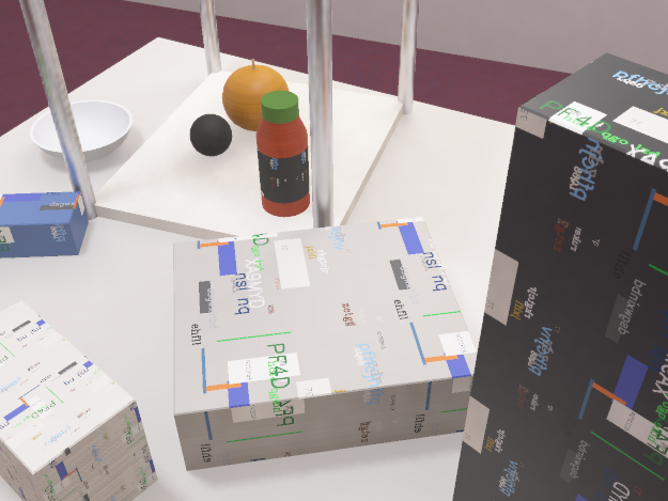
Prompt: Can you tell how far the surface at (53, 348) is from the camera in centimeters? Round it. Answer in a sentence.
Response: Judging by eye, the surface at (53, 348) is 46 centimeters from the camera.

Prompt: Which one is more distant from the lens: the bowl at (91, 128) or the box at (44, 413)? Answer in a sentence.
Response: Of the bowl at (91, 128) and the box at (44, 413), the one with the larger depth is the bowl.

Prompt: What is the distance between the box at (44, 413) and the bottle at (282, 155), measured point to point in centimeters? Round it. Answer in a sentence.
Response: Between the box at (44, 413) and the bottle at (282, 155), the distance is 28 centimeters.

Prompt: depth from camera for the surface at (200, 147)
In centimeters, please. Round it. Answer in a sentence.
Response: From the viewpoint of this photo, the surface at (200, 147) is 71 centimeters away.

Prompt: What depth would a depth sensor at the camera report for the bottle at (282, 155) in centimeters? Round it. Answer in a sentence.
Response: The bottle at (282, 155) is at a depth of 62 centimeters.

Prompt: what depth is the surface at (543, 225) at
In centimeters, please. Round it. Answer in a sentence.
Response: Seen from the camera, the surface at (543, 225) lies at a depth of 27 centimeters.

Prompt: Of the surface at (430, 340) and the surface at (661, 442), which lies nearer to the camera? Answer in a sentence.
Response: The nearer to the camera, of the surface at (430, 340) and the surface at (661, 442), is the surface at (661, 442).

